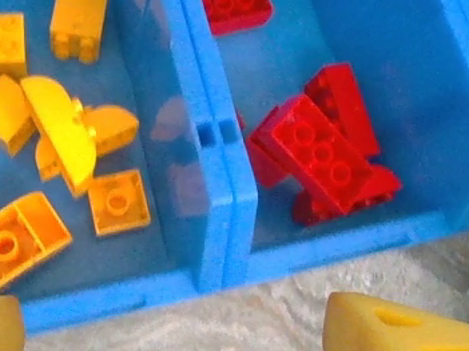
[request] Is the blue three-compartment bin seen at (185,94) less than 20cm from where the fingers end? (Y/N)
[reply] Y
